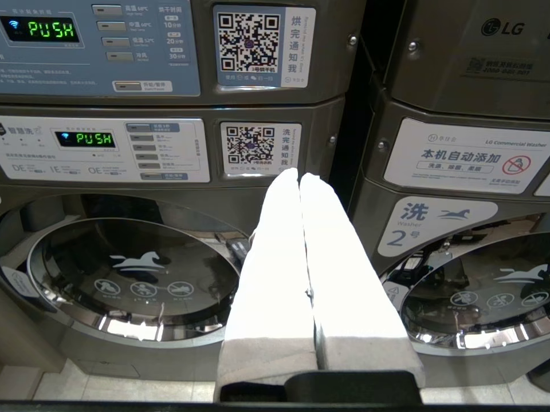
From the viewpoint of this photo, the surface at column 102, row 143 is 46.8 centimeters away.
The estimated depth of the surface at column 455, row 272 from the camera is 71.9 centimeters.
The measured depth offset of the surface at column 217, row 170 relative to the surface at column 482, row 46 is 12.7 centimeters.
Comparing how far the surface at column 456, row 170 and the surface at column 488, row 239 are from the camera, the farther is the surface at column 488, row 239.
